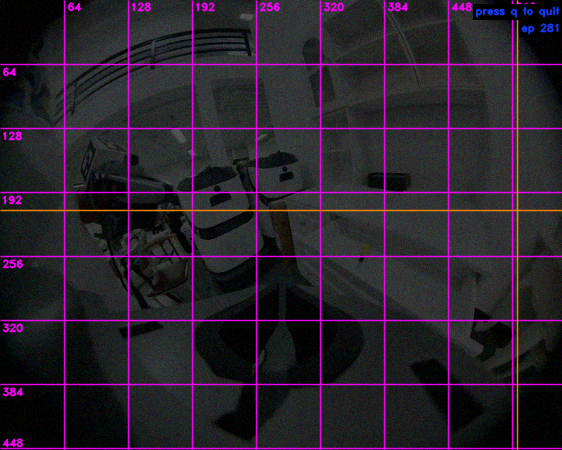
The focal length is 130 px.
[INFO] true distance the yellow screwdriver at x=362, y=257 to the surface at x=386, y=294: 8.9in
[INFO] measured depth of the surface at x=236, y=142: 164.5in
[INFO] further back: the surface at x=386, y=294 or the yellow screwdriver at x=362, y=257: The yellow screwdriver at x=362, y=257
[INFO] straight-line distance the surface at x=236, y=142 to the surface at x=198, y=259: 166.8in
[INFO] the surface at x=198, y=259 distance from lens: 65.1in
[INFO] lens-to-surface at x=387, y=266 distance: 14.3in
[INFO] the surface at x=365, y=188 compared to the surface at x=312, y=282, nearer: The surface at x=365, y=188
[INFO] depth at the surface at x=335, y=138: 35.1in
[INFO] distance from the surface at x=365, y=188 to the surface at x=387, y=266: 20.4in
